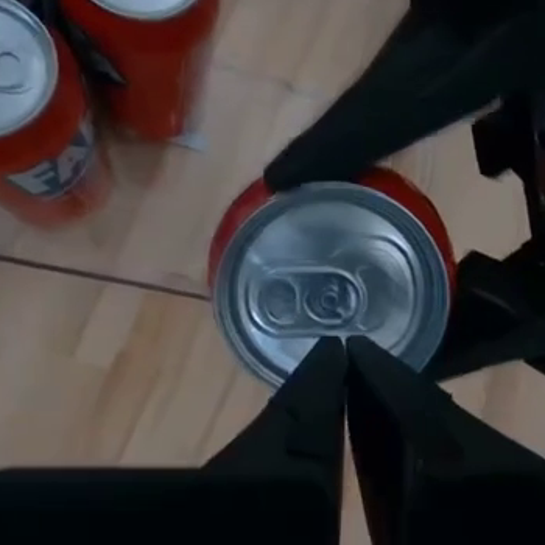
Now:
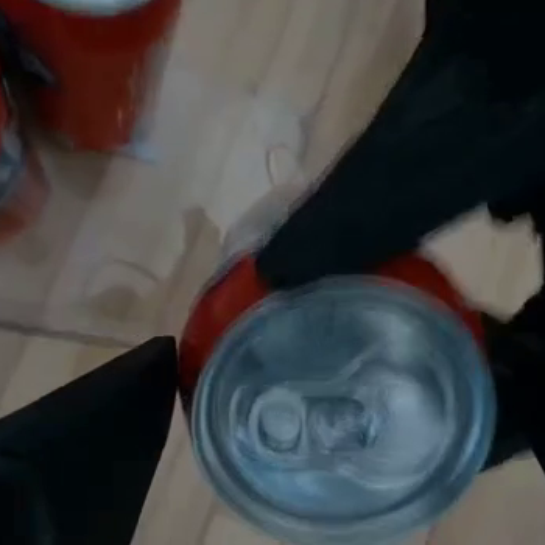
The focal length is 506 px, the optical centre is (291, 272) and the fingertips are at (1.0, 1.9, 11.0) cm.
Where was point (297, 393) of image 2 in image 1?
[294, 273]
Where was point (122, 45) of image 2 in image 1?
[171, 46]
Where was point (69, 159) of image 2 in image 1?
[131, 153]
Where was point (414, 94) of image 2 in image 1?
[400, 47]
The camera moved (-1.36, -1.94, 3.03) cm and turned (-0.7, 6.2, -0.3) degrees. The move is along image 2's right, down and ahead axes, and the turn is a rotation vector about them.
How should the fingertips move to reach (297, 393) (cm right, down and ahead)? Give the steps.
Same point in image 1: (294, 273)
Lens distortion: small
Corrected for the turn = (294, 273) rotated by (0.7, -6.2, 0.3) degrees = (239, 267)
Parallax in y = 267 − 393 = -126 px
Pixels from centre = 267 − 272 = -5 px
Depth = (focal length × move down − pixels from centre × move ahead) / parallax = (506 × (-1.94) − (-5) × 3.03) / (-126) = (-981.64 − (-15.15)) / (-126) = -966.49 / (-126) = 7.7 cm
Right of the camera = (x − centre x) × depth / focal length = (297 − 291) × 7.7 / 506 = 0.1 cm
Down from the camera = (y − centre y) × depth / focal length = (393 − 272) × 7.7 / 506 = 1.8 cm
From the fingertips = (right, down, depth) − fingertips = (0.1, 1.8, 7.7) − (1.0, 1.9, 11.0) = (-0.9, -0.1, -3.3) cm
If I closed now, would that point be between the fingertips? maybe
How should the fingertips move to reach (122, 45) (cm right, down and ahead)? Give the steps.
Same point in image 1: (171, 46)
Lens distortion: small
Corrected for the turn = (171, 46) rotated by (0.7, -6.2, 0.3) degrees = (112, 30)
Parallax in y = 30 − 45 = -15 px
Pixels from centre = 30 − 272 = -242 px
Depth = (focal length × move down − pixels from centre × move ahead) / parallax = (506 × (-1.94) − (-242) × 3.03) / (-15) = (-981.64 − (-733.26)) / (-15) = -248.38 / (-15) = 16.6 cm
Right of the camera = (x − centre x) × depth / focal length = (122 − 291) × 16.6 / 506 = -5.5 cm
Down from the camera = (y − centre y) × depth / focal length = (45 − 272) × 16.6 / 506 = -7.4 cm
From the fingertips = (right, down, depth) − fingertips = (-5.5, -7.4, 16.6) − (1.0, 1.9, 11.0) = (-6.5, -9.3, 5.6) cm
If I closed now, would that point be between the fingertips? no
